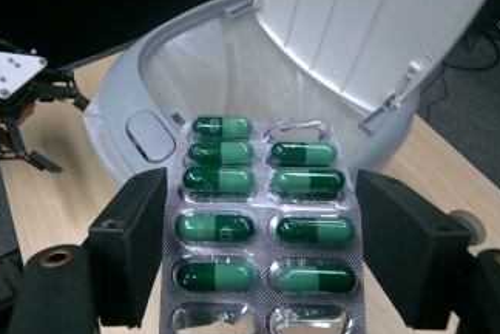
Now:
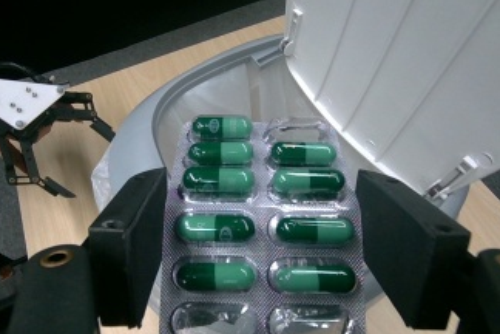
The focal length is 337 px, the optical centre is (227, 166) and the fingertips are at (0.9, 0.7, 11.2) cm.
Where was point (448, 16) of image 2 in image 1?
out of view
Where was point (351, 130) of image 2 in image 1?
[317, 68]
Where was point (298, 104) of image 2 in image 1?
[270, 56]
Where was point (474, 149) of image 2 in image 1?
[416, 54]
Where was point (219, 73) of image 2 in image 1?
[196, 25]
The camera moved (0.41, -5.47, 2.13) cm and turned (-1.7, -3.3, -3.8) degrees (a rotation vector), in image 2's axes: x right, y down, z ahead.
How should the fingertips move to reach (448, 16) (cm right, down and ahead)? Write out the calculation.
Match in image 1: out of view, so can't triangulate
Depth ≈ 14.9 cm
Right of the camera = (x - centre x) * depth / focal length = (448 - 227) * 14.9 / 337 = 9.8 cm
Down from the camera = (y - centre y) * depth / focal length = (16 - 166) * 14.9 / 337 = -6.6 cm
Offset = (right, down, depth) - fingertips = (9.8, -6.6, 14.9) - (0.9, 0.7, 11.2) = (8.9, -7.3, 3.7) cm
Between the fingers? no
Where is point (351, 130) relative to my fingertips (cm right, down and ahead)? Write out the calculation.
Match in image 1: (317, 68)
Lens distortion: small
Corrected for the turn = (317, 68) rotated by (1.7, 3.3, 3.8) degrees = (346, 62)
Disparity in y = 62 - 130 = -68 px
Pixels from centre = 62 - 166 = -104 px
Depth = (focal length * move down - pixels from centre * move ahead) / disparity = (337 * (-5.47) - (-104) * 2.13) / (-68) = (-1843.39 - (-221.52)) / (-68) = -1621.87 / (-68) = 23.9 cm
Right of the camera = (x - centre x) * depth / focal length = (351 - 227) * 23.9 / 337 = 8.8 cm
Down from the camera = (y - centre y) * depth / focal length = (130 - 166) * 23.9 / 337 = -2.6 cm
Offset = (right, down, depth) - fingertips = (8.8, -2.6, 23.9) - (0.9, 0.7, 11.2) = (7.9, -3.3, 12.7) cm
Between the fingers? no
